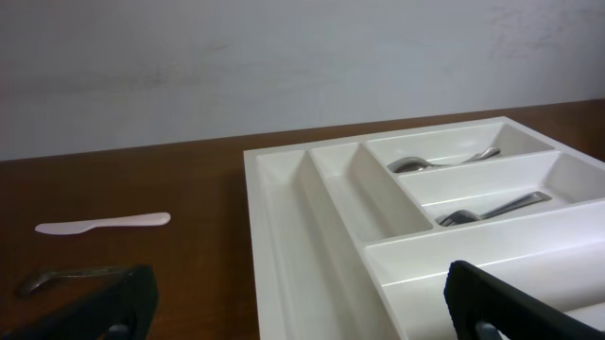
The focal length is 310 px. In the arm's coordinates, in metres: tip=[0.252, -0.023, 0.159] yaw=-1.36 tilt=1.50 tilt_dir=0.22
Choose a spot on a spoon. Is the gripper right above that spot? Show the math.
Spoon: pixel (414, 161)
Going straight down, the gripper lands: below the image
Offset right in the image ≈ 0.161 m
Offset up in the image ≈ 0.347 m
Image right, in the arm's axes = (cos(yaw), sin(yaw)) = (cos(-1.36), sin(-1.36)) = (0.209, -0.978)
Image up, in the arm's axes = (-sin(yaw), cos(yaw)) = (0.978, 0.209)
Move = offset right * image right + offset up * image up = 0.161 * (0.209, -0.978) + 0.347 * (0.978, 0.209) = (0.373, -0.085) m
Target = tip + move = (0.252, -0.023) + (0.373, -0.085) = (0.625, -0.108) m
Length of the move = sqrt(0.373^2 + (-0.085)^2) = 0.383 m
Lined up (within 0.02 m)? 0.383 >= 0.02, so no
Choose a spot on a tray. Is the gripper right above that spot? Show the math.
Tray: pixel (354, 248)
Going straight down, the gripper lands: below the image
Offset right in the image ≈ 0.039 m
Offset up in the image ≈ 0.135 m
Image right, in the arm's axes = (cos(yaw), sin(yaw)) = (cos(-1.36), sin(-1.36)) = (0.209, -0.978)
Image up, in the arm's axes = (-sin(yaw), cos(yaw)) = (0.978, 0.209)
Move = offset right * image right + offset up * image up = 0.039 * (0.209, -0.978) + 0.135 * (0.978, 0.209) = (0.140, -0.010) m
Target = tip + move = (0.252, -0.023) + (0.140, -0.010) = (0.392, -0.033) m
Length of the move = sqrt(0.140^2 + (-0.010)^2) = 0.140 m
Lined up (within 0.02 m)? 0.140 >= 0.02, so no
